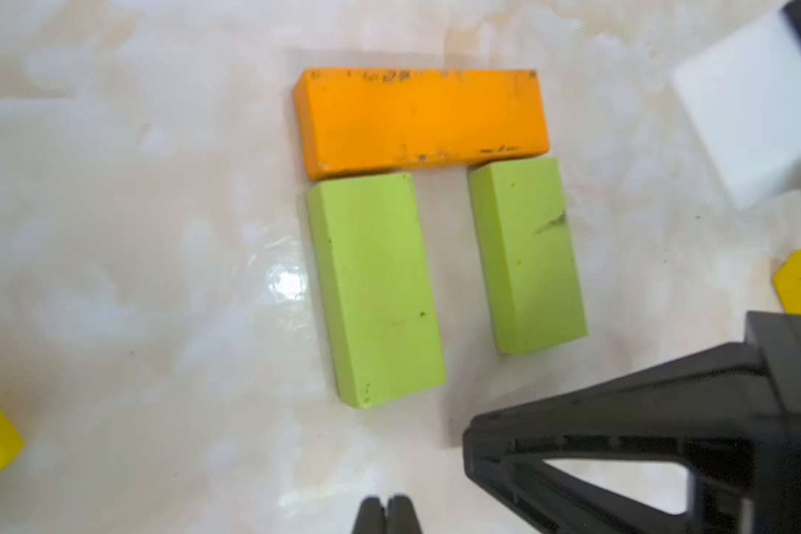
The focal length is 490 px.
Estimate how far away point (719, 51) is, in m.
0.082
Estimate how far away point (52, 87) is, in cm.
12.5
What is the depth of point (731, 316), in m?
0.230
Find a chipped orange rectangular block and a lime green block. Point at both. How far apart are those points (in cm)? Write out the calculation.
Chipped orange rectangular block: pixel (382, 119), depth ~ 14.7 cm
Lime green block: pixel (377, 297), depth ~ 14.0 cm
Difference in the image plane ~ 4.9 cm
Depth difference = 14.7 - 14.0 = 0.7 cm
Total distance = sqrt(difference in the image plane**2 + depth difference**2) = sqrt(4.9**2 + 0.7**2) = 4.9 cm
